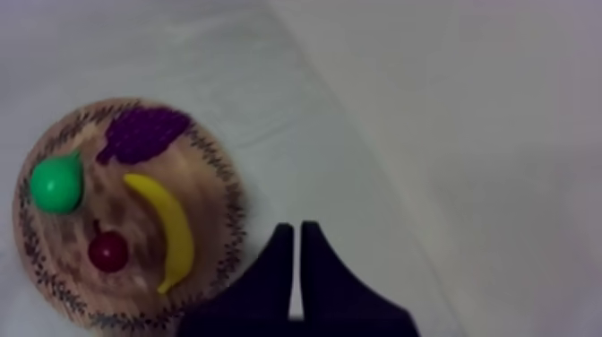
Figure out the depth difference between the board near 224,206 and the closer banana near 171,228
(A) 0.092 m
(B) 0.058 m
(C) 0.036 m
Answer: (B)
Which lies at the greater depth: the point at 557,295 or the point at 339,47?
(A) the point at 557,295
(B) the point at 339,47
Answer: (B)
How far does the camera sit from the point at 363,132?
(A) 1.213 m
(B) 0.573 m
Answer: (B)
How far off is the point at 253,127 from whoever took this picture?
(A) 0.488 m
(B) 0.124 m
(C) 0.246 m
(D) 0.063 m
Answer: (A)
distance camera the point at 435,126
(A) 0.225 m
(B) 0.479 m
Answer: (B)
